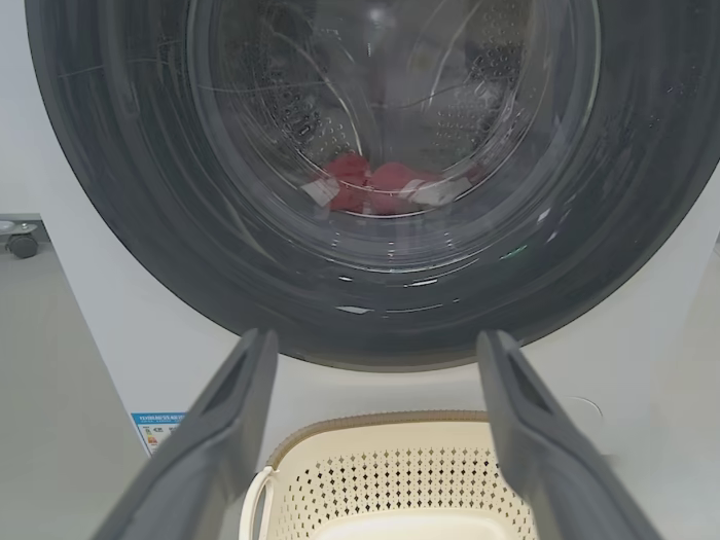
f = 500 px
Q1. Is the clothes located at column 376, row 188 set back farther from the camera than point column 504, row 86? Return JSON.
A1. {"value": true}

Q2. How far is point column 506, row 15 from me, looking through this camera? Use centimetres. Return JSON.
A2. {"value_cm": 37.6}

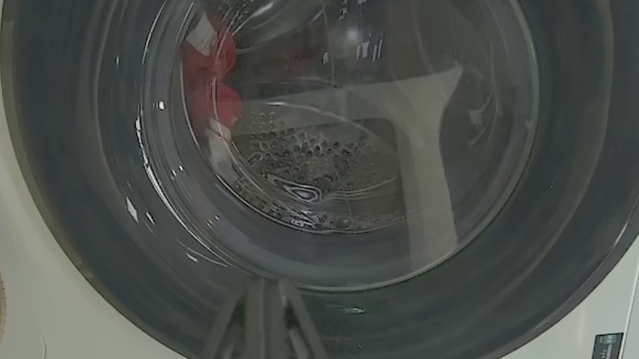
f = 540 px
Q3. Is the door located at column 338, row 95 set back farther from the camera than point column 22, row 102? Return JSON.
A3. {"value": true}

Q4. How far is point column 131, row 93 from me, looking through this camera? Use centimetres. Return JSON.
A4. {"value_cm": 39.6}

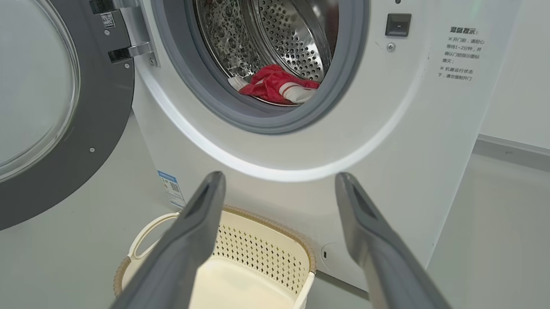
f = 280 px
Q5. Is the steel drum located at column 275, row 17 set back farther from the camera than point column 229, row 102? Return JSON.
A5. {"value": true}

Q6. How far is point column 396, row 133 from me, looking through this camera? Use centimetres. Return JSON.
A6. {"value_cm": 32.1}

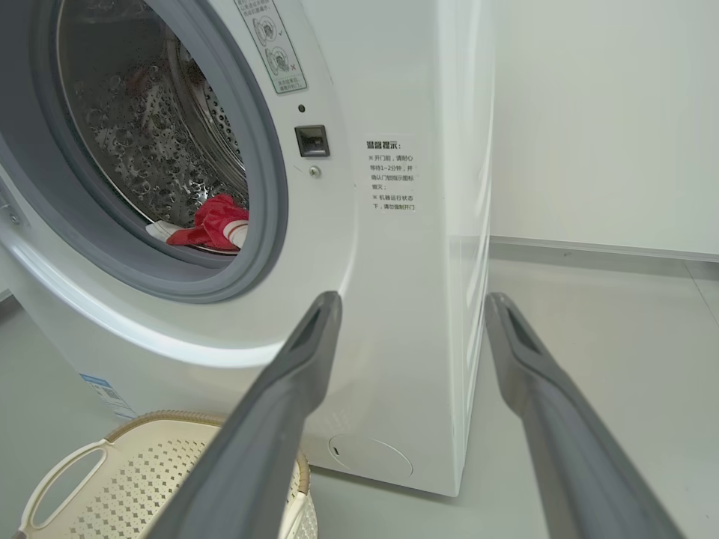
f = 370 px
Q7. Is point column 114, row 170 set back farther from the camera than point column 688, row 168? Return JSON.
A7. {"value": false}

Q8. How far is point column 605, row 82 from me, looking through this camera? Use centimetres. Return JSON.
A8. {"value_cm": 60.6}

